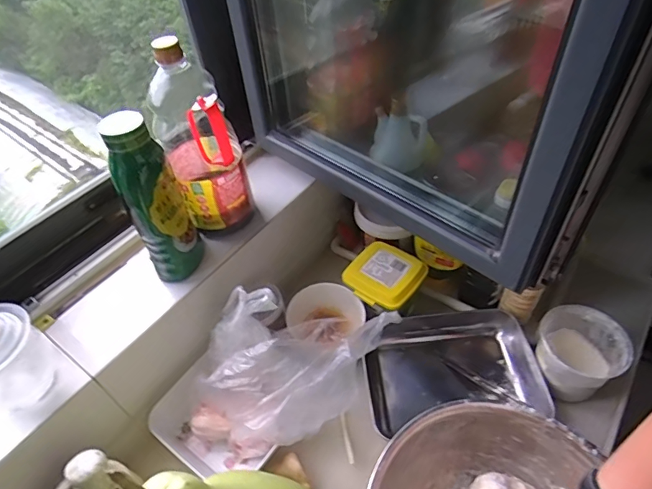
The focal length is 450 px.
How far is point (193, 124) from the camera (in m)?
0.618
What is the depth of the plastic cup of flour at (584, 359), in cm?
67.7
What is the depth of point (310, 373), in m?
0.570
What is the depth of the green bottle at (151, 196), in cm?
62.2
